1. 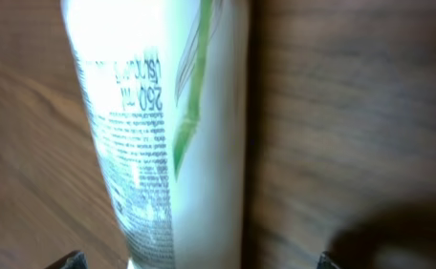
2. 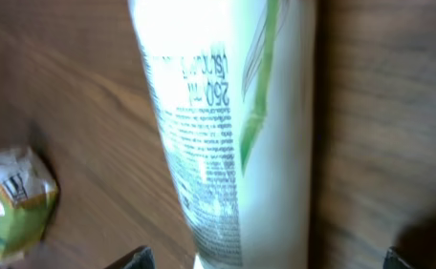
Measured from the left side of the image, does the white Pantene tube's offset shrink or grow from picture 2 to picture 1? Shrink
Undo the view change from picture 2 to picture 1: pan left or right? Left
